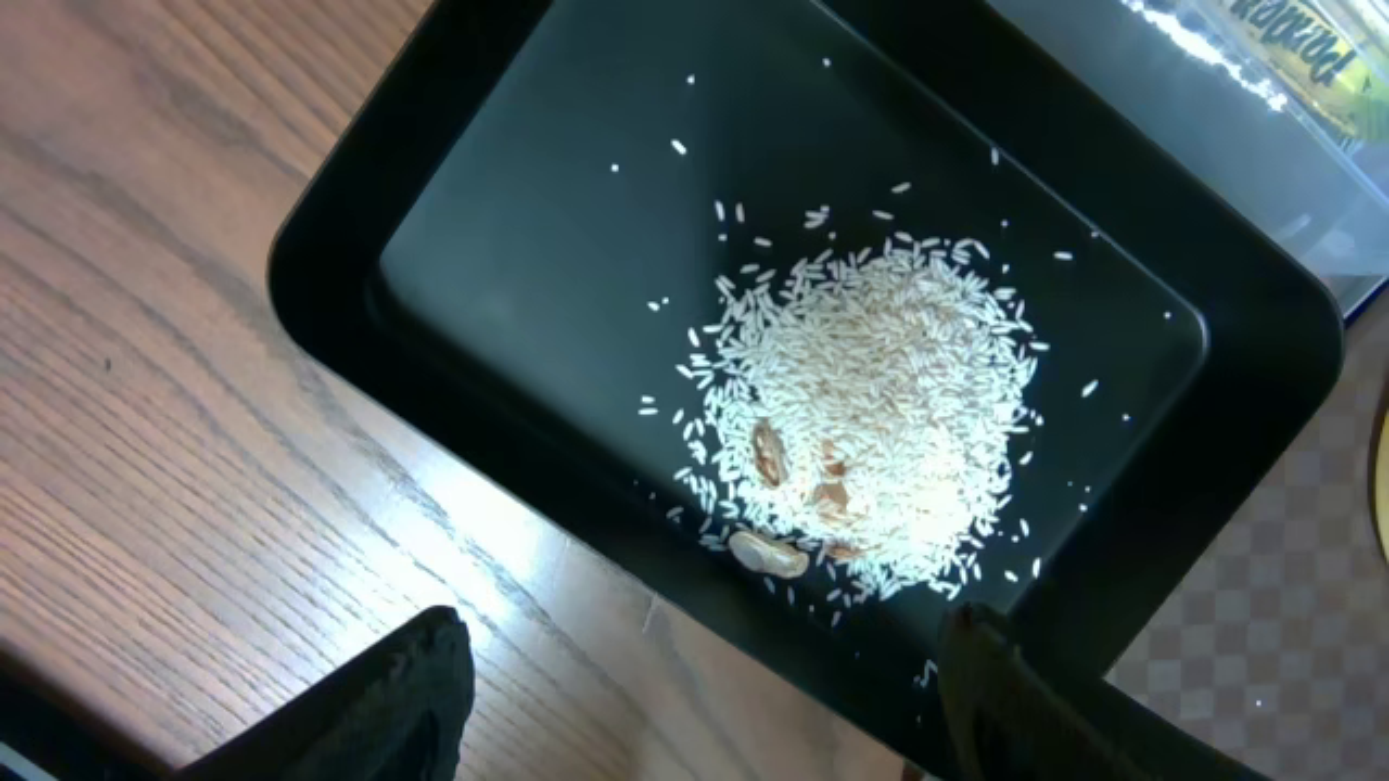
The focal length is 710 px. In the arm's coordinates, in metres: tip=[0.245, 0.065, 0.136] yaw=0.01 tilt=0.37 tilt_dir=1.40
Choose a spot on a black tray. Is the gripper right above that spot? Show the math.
Black tray: at (474, 259)
Going straight down, the gripper lands at: (666, 450)
Gap right in the picture ≈ -0.063 m
Gap up in the picture ≈ 0.063 m
Picture right, in the arm's axes = (cos(yaw), sin(yaw)) = (cos(0.01), sin(0.01)) = (1.000, 0.010)
Picture up, in the arm's axes = (-sin(yaw), cos(yaw)) = (-0.010, 1.000)
Move = gap right × picture right + gap up × picture up = -0.063 × (1.000, 0.010) + 0.063 × (-0.010, 1.000) = (-0.064, 0.062) m
Target = tip + move = (0.245, 0.065) + (-0.064, 0.062) = (0.181, 0.127) m
Distance to move = √((-0.064)² + 0.062²) = 0.089 m
Lined up (within 0.02 m)? 0.089 ≥ 0.02, so no
